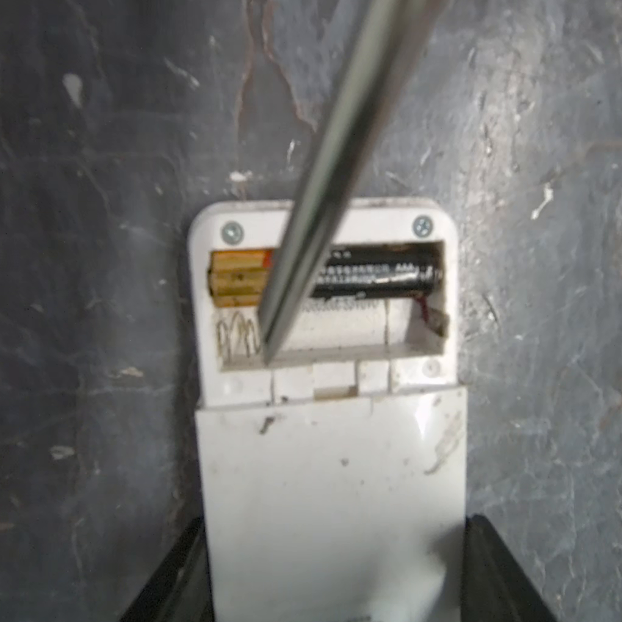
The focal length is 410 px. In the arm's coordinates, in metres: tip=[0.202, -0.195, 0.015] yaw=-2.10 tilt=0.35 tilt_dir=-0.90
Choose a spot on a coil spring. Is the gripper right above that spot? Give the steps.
Coil spring: at (237, 337)
Spot straight below the gripper: (335, 547)
Offset right in the image ≈ -0.020 m
Offset up in the image ≈ 0.048 m
Image right, in the arm's axes = (cos(yaw), sin(yaw)) = (cos(-2.10), sin(-2.10)) = (-0.505, -0.863)
Image up, in the arm's axes = (-sin(yaw), cos(yaw)) = (0.863, -0.505)
Move = offset right × image right + offset up × image up = -0.020 × (-0.505, -0.863) + 0.048 × (0.863, -0.505) = (0.052, -0.007) m
Goal = tip + move = (0.202, -0.195) + (0.052, -0.007) = (0.254, -0.202) m
Length of the move = √(0.052² + (-0.007)²) = 0.052 m
Lined up (within 0.02 m)? 0.052 ≥ 0.02, so no
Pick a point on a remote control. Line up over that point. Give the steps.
Remote control: at (329, 495)
Spot straight below the gripper: (335, 547)
Offset right in the image ≈ -0.003 m
Offset up in the image ≈ 0.018 m
Image right, in the arm's axes = (cos(yaw), sin(yaw)) = (cos(-2.10), sin(-2.10)) = (-0.505, -0.863)
Image up, in the arm's axes = (-sin(yaw), cos(yaw)) = (0.863, -0.505)
Move = offset right × image right + offset up × image up = -0.003 × (-0.505, -0.863) + 0.018 × (0.863, -0.505) = (0.017, -0.007) m
Goal = tip + move = (0.202, -0.195) + (0.017, -0.007) = (0.219, -0.202) m
Length of the move = √(0.017² + (-0.007)²) = 0.018 m
Lined up before the move (within 0.02 m)? 0.018 < 0.02, so yes
